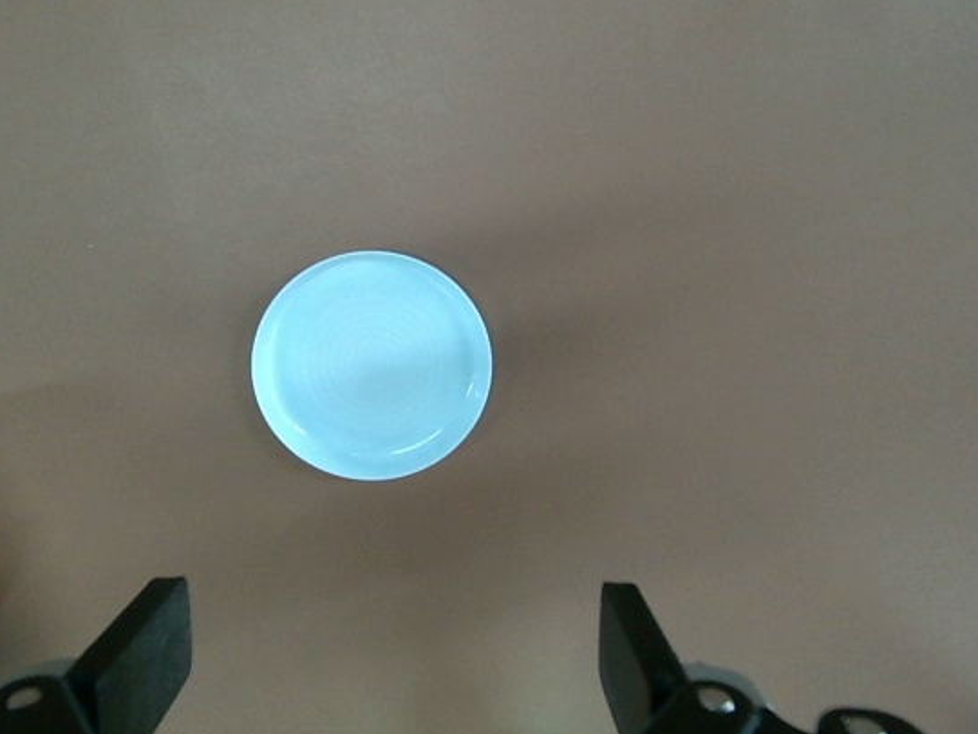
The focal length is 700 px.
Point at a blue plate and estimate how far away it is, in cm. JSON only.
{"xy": [369, 349], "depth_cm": 55.4}
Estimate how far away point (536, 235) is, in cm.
54.8
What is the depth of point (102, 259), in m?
0.519
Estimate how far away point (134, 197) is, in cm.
51.0
